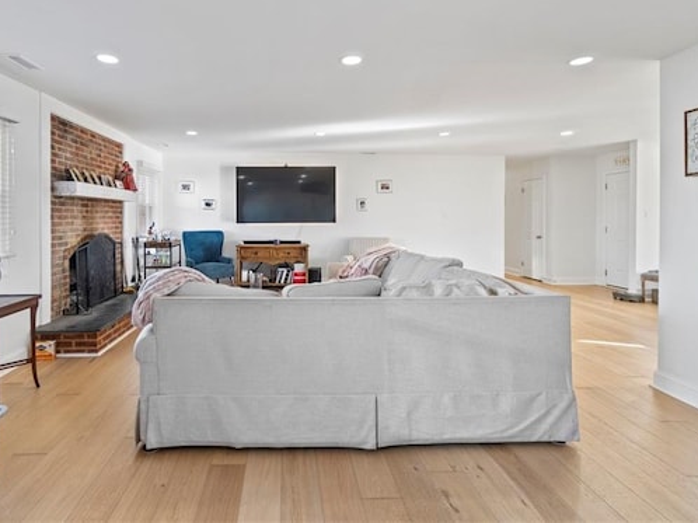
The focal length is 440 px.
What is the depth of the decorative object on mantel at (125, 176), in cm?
536.3
